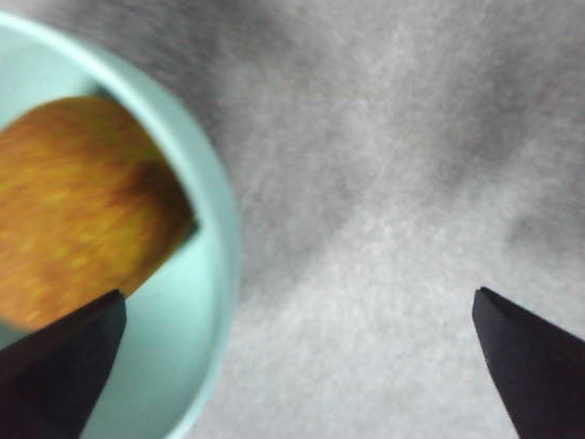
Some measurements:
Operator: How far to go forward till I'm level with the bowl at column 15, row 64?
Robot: Still 28 mm.
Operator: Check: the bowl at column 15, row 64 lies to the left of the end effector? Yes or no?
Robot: Yes
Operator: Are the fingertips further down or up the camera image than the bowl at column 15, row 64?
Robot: The fingertips are further down in the camera image.
